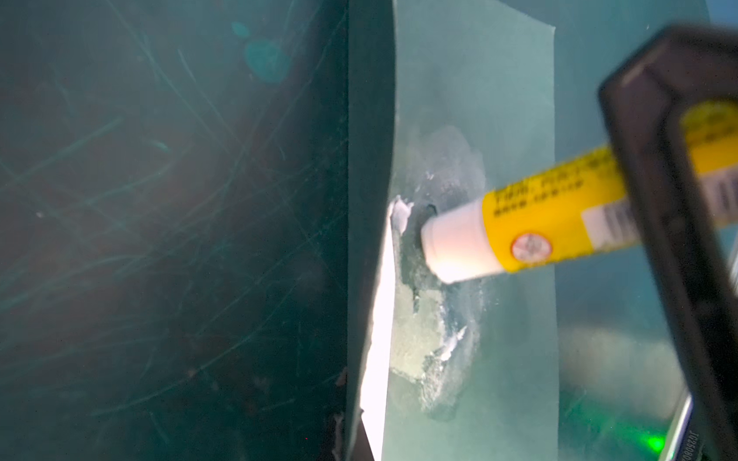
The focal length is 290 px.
Q1. 4 inches — is pixel (123, 370) closer than that to the camera? Reply YES or NO.
A1. YES

Q2. How far from the camera would you say the green envelope located at (497, 78) is? Round it.
A2. about 5 inches

Q3. In terms of distance from the camera, by what margin does pixel (645, 407) exceed pixel (25, 18)? Round it.
A3. about 6 inches

Q4. Is the camera more than 1.5 inches away from pixel (153, 455)? Reply YES or NO.
A4. YES

Q5. What's the distance from my viewpoint to pixel (360, 437)? Round it.
A5. about 3 inches

Q6. Find the depth of pixel (281, 364). Round it.
A6. about 3 inches

